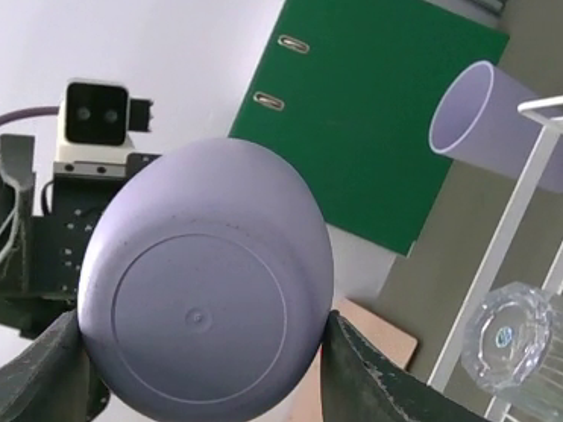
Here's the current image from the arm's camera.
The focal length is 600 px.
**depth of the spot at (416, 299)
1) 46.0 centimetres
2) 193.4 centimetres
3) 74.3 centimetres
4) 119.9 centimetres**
3) 74.3 centimetres

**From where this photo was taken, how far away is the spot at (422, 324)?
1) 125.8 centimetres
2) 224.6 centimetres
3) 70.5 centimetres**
3) 70.5 centimetres

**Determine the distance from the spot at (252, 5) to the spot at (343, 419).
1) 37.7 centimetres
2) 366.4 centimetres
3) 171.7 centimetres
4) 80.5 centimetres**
4) 80.5 centimetres

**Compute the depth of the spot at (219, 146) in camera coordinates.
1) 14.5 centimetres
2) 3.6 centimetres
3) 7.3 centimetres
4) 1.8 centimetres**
1) 14.5 centimetres

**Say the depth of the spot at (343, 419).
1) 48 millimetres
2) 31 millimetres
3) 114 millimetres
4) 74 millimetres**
3) 114 millimetres

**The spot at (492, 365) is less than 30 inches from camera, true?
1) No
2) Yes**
2) Yes

